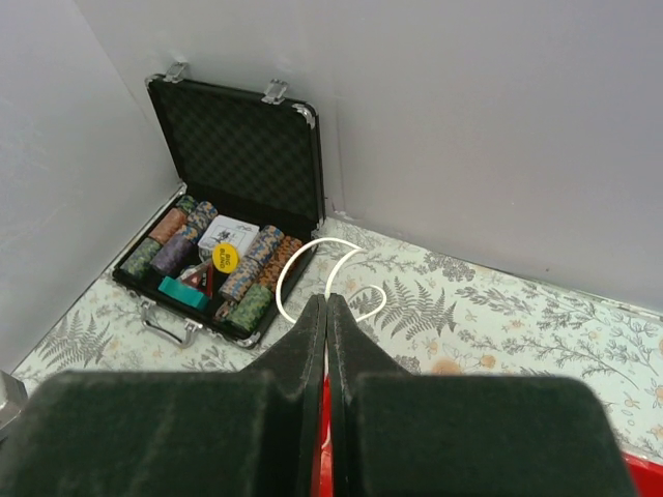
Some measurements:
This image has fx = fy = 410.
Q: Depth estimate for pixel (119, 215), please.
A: about 0.779 m
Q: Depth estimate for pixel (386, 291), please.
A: about 0.620 m
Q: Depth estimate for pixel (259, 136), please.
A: about 0.598 m
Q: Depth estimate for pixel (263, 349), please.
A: about 0.594 m
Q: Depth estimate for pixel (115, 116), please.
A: about 0.708 m
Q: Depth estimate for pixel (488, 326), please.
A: about 0.565 m
